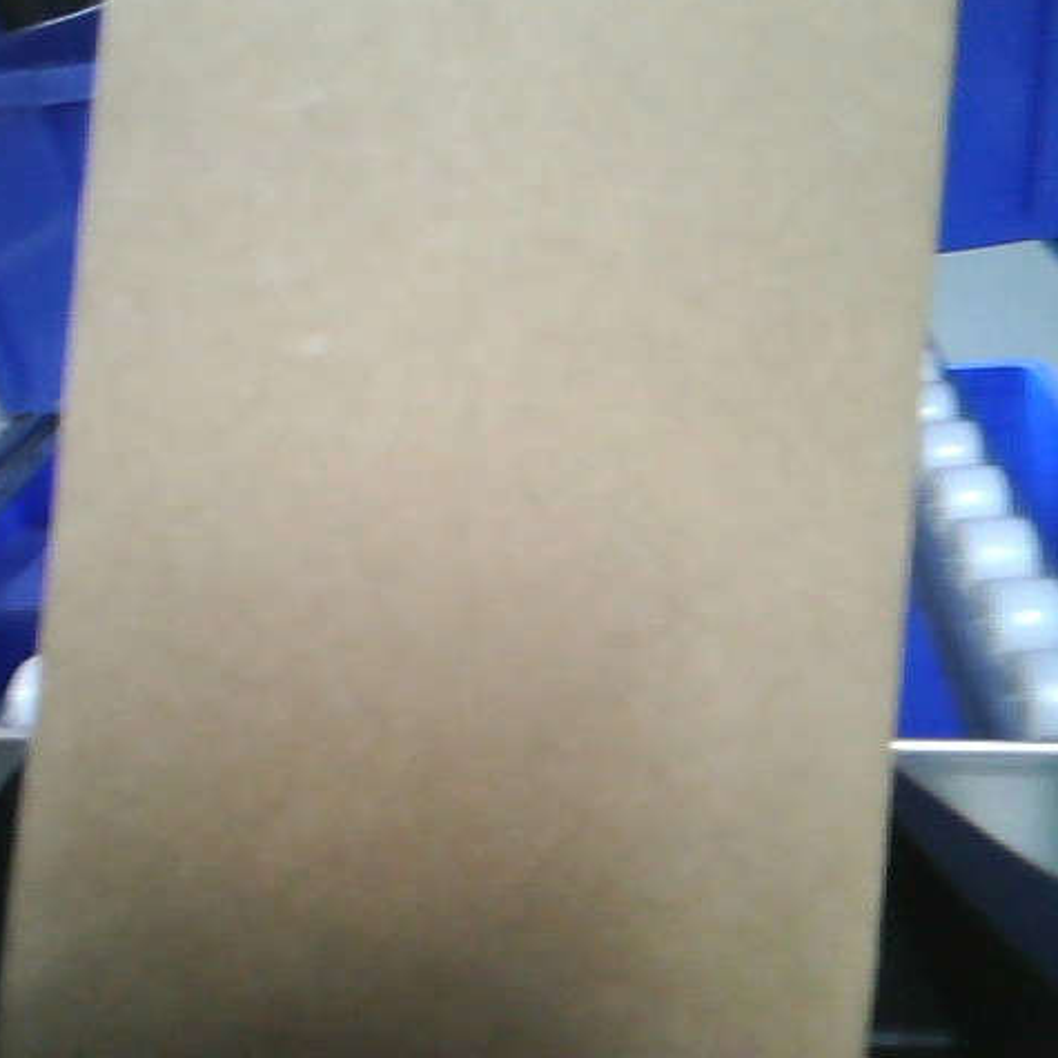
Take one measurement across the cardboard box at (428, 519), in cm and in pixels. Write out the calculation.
Actual size ≈ 6.1 cm
Opposite edges: (56, 488), (908, 559)
Apparent size = √((908 − 56)² + (559 − 488)²) = 855 px
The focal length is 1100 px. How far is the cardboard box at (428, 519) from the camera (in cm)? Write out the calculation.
Depth = focal length × actual size ÷ apparent size = 1100 × 6.1 ÷ 855 = 7.8 cm
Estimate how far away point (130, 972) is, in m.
0.08
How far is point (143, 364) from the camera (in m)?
0.08
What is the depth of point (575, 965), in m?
0.08
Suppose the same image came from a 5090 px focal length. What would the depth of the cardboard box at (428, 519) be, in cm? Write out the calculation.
Depth = focal length × actual size ÷ apparent size = 5090 × 6.1 ÷ 855 = 36.3 cm
